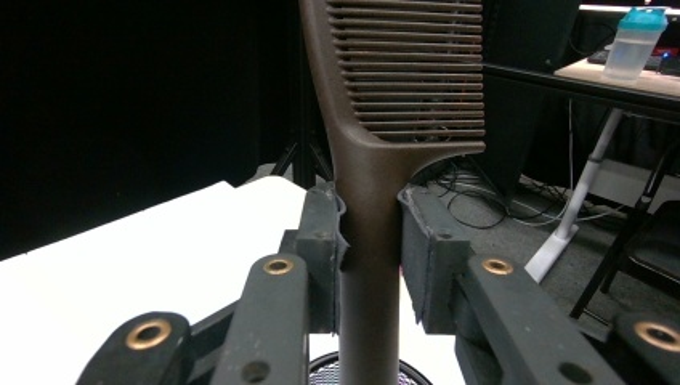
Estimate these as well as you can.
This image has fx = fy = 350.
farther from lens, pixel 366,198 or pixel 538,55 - pixel 538,55
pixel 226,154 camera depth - 106.2 cm
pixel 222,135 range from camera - 101.7 cm
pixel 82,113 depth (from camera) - 71.7 cm
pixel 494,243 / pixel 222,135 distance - 119.5 cm
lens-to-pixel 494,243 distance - 151.1 cm
